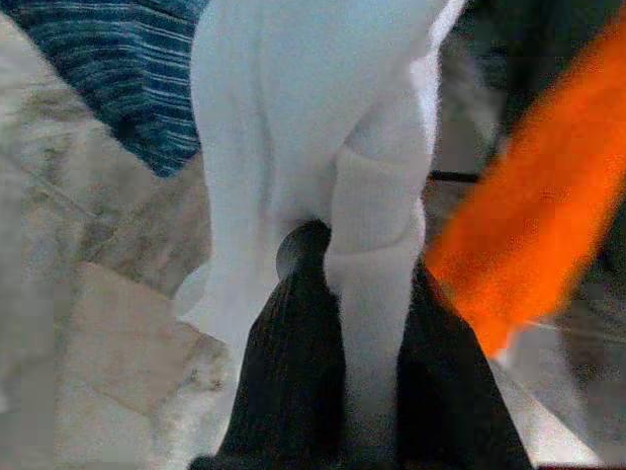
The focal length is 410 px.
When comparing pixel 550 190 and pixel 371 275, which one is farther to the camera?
pixel 550 190

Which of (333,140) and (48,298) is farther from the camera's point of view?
(48,298)

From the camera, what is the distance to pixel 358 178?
0.060 meters

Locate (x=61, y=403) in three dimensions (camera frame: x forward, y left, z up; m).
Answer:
(0.706, 0.433, -0.289)

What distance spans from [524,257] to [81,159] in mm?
1020

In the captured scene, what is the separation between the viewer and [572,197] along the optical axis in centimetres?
24.3

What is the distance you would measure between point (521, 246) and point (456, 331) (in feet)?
0.827

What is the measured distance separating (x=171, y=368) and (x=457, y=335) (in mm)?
749

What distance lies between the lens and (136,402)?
0.694 meters

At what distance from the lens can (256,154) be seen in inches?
3.55

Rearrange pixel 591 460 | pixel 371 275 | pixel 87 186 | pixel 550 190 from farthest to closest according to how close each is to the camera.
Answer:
pixel 87 186 > pixel 591 460 > pixel 550 190 > pixel 371 275

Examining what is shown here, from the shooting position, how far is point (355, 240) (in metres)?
0.062

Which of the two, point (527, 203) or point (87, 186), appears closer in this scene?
point (527, 203)

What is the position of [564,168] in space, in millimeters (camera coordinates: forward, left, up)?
(240, -149, 39)

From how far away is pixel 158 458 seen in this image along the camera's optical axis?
64.5 cm

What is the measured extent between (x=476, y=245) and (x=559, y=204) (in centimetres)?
7.8

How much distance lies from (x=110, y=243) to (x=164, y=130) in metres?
0.618

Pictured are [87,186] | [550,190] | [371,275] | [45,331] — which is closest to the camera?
[371,275]

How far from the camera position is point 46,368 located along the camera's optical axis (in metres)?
0.747

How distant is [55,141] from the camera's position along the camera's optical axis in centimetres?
102.7

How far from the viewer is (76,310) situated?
797 millimetres

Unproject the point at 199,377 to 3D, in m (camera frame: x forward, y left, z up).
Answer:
(0.711, 0.196, -0.246)

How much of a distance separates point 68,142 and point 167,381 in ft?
2.239
